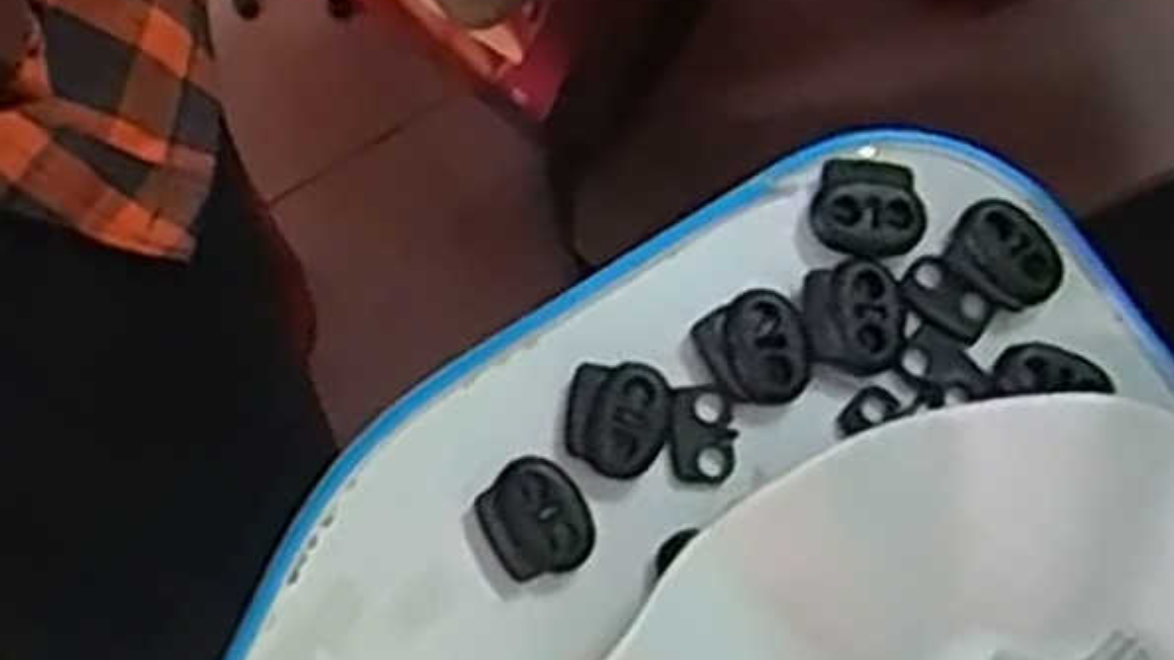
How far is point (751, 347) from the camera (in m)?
0.287
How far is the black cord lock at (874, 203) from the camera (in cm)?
29.8
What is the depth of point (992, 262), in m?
0.291
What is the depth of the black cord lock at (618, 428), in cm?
28.7
